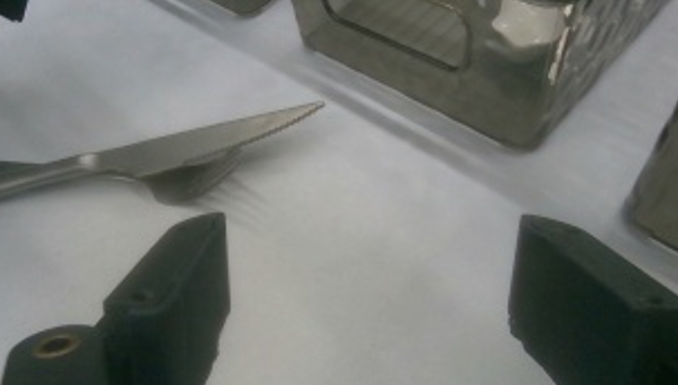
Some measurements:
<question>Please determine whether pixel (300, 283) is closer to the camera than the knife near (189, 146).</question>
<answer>Yes</answer>
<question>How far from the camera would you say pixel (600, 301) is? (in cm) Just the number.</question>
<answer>7.4</answer>
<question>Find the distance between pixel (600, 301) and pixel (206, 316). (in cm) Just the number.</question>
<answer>6.3</answer>
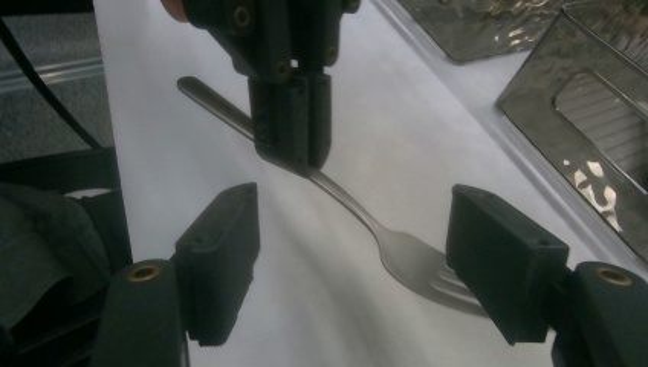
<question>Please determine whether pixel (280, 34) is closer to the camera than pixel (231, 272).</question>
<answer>No</answer>
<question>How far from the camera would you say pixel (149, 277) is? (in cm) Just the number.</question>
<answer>6.2</answer>
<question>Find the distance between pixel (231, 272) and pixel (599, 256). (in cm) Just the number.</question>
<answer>22.2</answer>
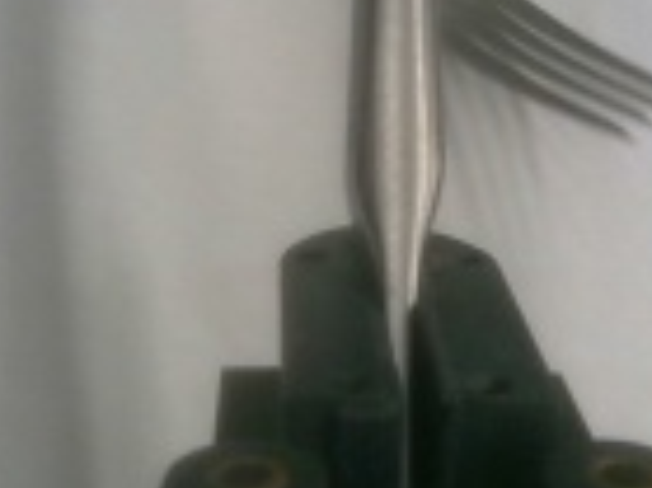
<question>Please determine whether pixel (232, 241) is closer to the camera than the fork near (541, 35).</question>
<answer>Yes</answer>
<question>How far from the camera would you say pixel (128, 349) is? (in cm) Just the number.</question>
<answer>13.8</answer>
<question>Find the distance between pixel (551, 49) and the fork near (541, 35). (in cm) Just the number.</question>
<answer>0.4</answer>
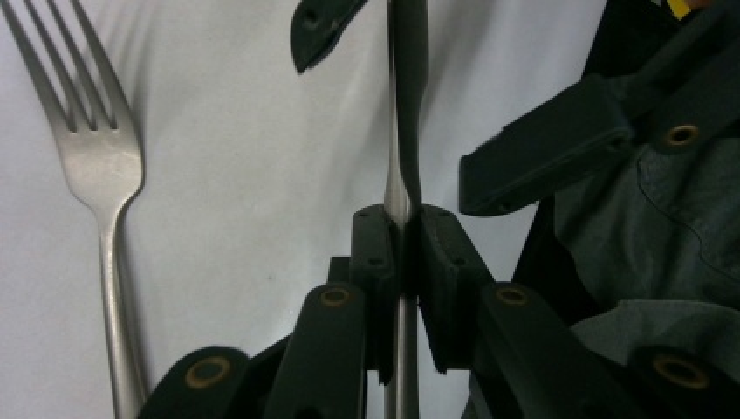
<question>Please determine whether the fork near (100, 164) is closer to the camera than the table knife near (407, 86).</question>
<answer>No</answer>
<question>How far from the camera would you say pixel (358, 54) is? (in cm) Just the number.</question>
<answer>13.9</answer>
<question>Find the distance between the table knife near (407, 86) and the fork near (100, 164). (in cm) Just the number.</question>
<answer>10.2</answer>
